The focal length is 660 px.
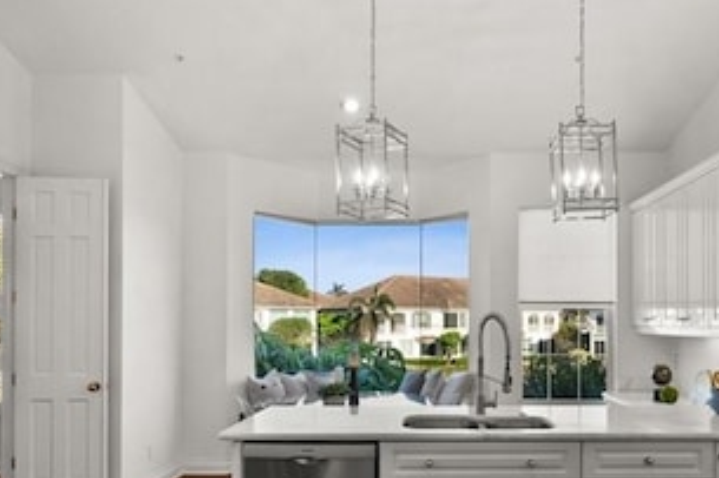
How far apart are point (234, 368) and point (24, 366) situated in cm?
189

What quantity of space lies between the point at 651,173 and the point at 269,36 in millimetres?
3642

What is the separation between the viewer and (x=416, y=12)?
484 centimetres

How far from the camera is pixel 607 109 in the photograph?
564cm

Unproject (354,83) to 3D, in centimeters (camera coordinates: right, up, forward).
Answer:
(0, 124, 565)

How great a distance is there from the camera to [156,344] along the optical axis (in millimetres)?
5910

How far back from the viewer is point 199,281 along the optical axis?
658 cm

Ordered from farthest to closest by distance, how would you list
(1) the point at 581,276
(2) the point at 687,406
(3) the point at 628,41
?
(1) the point at 581,276 → (3) the point at 628,41 → (2) the point at 687,406

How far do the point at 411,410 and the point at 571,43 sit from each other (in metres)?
3.10

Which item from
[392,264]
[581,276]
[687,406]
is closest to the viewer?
[687,406]

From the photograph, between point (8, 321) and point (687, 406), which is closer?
point (687, 406)

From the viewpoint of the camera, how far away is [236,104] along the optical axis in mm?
6070

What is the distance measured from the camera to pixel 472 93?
5.68 metres

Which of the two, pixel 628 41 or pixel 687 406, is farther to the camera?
pixel 628 41

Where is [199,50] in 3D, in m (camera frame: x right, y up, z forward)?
(-1.17, 1.39, 5.40)

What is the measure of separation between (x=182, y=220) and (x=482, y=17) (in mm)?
3458

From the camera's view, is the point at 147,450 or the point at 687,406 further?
the point at 147,450

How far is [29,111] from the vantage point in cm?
559

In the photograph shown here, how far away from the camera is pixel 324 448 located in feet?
9.86

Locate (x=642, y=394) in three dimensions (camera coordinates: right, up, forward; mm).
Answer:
(2445, -1343, 5293)

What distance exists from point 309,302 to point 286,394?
44.4 inches

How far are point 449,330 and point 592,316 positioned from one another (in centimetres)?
162

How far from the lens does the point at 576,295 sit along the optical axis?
5973 mm
